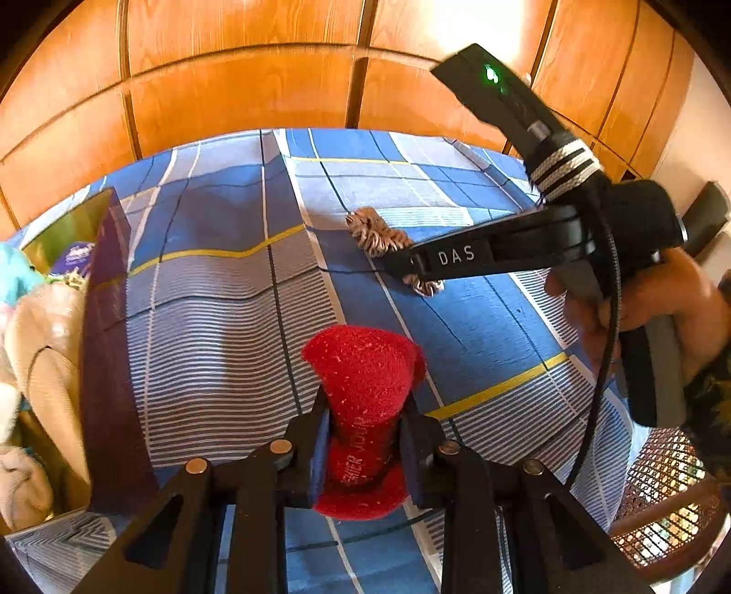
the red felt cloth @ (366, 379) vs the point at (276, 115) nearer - The red felt cloth @ (366, 379)
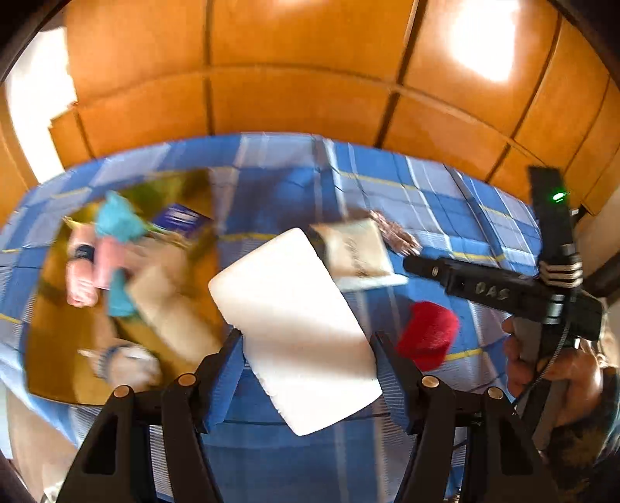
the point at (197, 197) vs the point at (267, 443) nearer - The point at (267, 443)
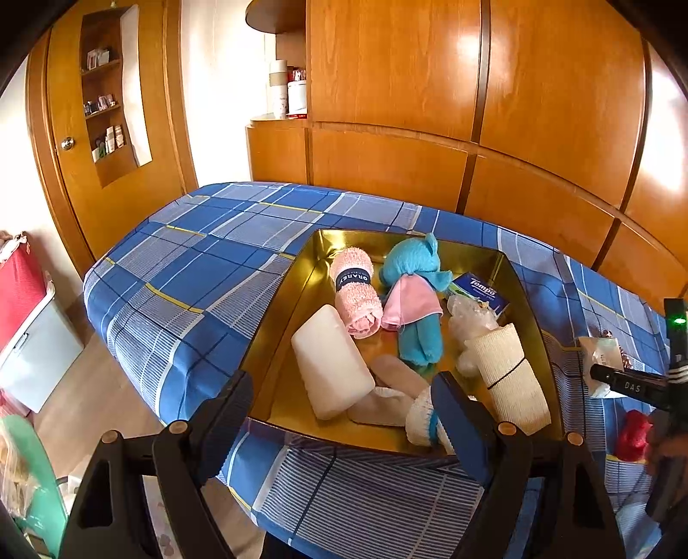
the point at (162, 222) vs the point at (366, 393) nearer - The point at (366, 393)
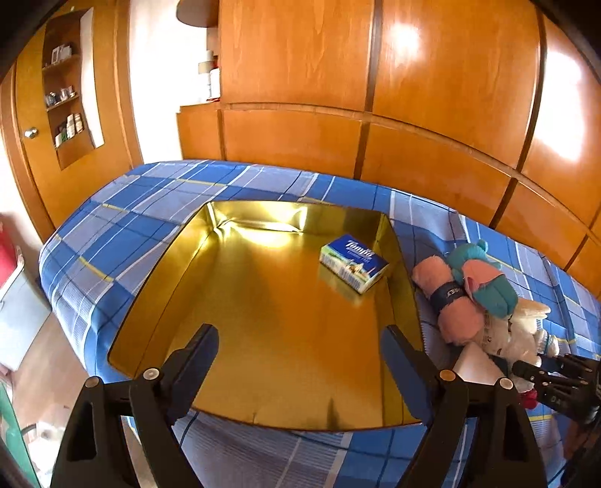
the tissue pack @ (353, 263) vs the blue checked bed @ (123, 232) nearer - The tissue pack
